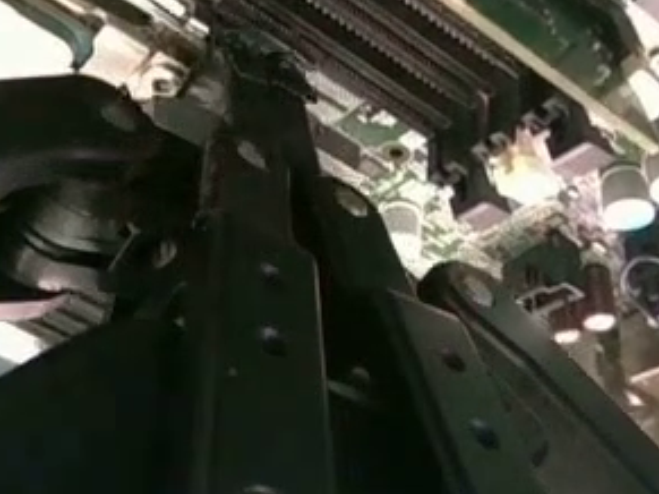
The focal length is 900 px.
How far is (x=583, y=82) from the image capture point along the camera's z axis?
0.372 ft

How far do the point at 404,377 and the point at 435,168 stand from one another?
0.227ft

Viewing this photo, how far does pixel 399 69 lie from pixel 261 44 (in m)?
0.024

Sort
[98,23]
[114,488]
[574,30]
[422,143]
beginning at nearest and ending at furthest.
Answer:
[114,488]
[574,30]
[98,23]
[422,143]

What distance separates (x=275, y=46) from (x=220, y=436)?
0.093 metres

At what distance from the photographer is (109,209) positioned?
10.8 centimetres

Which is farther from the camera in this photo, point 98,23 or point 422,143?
point 422,143

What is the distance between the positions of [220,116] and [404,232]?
0.192ft

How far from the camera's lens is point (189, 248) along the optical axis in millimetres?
97

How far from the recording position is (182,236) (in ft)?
0.336

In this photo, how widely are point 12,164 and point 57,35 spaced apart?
0.198ft

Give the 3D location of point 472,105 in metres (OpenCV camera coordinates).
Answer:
(0.023, -0.024, 0.154)

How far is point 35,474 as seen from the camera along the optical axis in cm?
6.6

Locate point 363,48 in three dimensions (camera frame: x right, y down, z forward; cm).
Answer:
(0.6, -3.3, 15.0)

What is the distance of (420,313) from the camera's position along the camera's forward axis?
0.329 feet

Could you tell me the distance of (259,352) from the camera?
8.1cm

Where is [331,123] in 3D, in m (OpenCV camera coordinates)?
(0.000, -0.023, 0.166)

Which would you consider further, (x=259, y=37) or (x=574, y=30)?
(x=259, y=37)

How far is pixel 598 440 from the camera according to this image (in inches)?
4.14

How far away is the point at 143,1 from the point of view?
14.3 cm

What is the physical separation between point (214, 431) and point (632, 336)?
148 millimetres

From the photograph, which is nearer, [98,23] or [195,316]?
[195,316]

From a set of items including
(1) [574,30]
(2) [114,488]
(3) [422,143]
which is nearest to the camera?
(2) [114,488]
